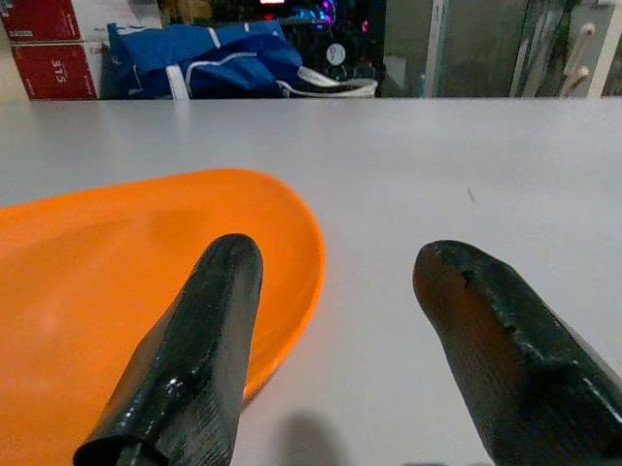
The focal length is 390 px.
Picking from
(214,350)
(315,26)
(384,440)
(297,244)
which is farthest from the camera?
(315,26)

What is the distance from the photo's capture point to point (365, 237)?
0.737 ft

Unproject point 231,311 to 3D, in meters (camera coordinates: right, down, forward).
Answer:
(-0.014, 0.015, 0.071)

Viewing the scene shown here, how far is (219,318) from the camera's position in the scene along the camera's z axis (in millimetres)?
67

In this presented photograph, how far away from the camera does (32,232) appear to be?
22.0 centimetres

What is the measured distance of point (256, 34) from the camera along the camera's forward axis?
2.421ft

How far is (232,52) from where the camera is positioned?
733 mm

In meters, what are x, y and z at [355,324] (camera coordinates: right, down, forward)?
(0.017, 0.038, 0.155)

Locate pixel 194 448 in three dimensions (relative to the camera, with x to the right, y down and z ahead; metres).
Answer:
(-0.017, 0.033, 0.059)

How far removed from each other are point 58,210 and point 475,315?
0.790 feet

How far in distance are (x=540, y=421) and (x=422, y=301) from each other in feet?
0.140

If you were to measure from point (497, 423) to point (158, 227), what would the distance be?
8.31 inches

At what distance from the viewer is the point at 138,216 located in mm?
242

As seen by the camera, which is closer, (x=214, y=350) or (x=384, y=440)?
(x=214, y=350)

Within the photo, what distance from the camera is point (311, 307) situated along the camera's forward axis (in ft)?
0.511

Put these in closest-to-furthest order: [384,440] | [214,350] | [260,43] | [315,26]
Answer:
1. [214,350]
2. [384,440]
3. [260,43]
4. [315,26]

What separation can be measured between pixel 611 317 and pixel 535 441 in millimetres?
129

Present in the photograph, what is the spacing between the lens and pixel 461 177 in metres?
0.314

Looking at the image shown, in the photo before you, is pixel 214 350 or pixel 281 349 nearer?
pixel 214 350

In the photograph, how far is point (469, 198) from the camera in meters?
0.275

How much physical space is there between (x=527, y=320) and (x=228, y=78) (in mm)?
751
